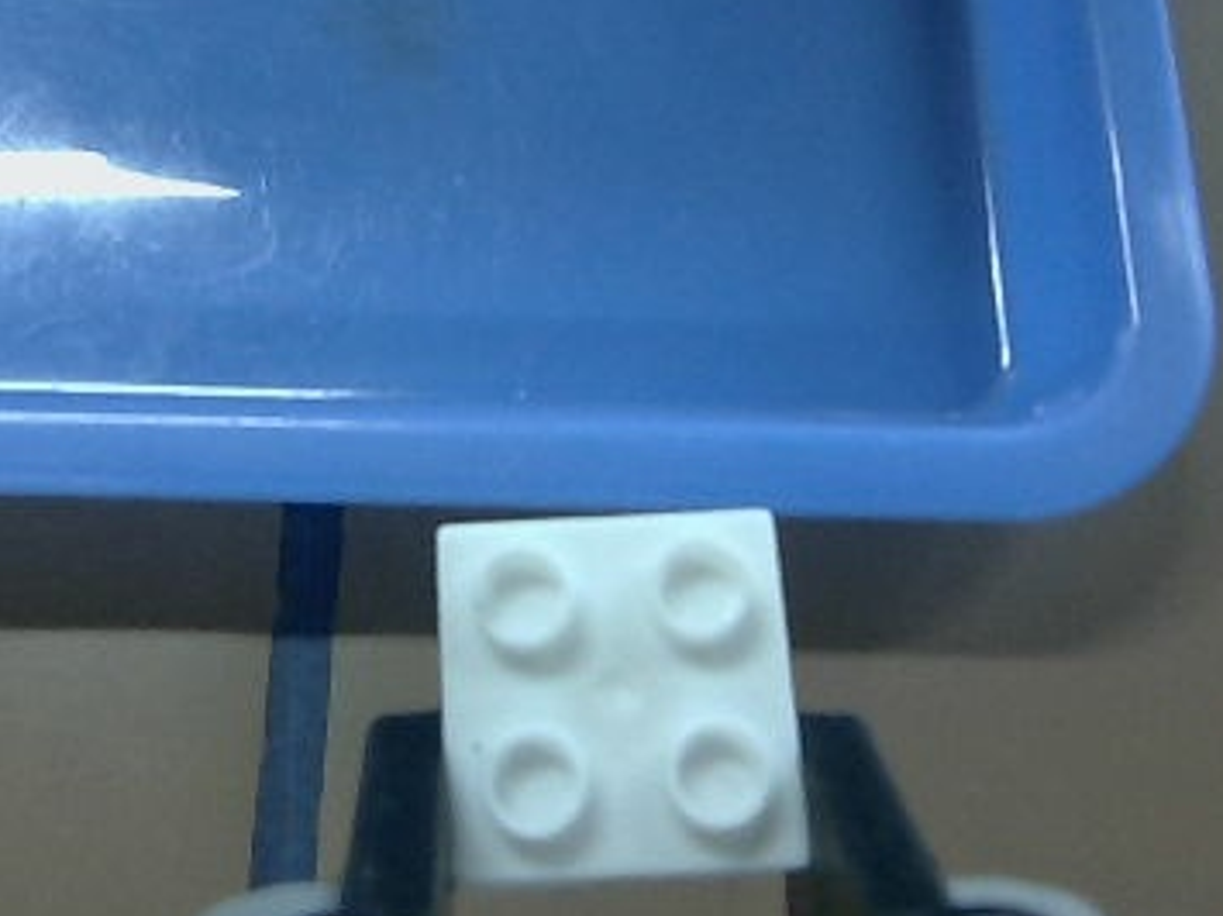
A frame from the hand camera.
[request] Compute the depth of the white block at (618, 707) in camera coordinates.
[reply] Close to 146 millimetres.
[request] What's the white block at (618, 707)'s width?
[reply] I'd say 32 millimetres.
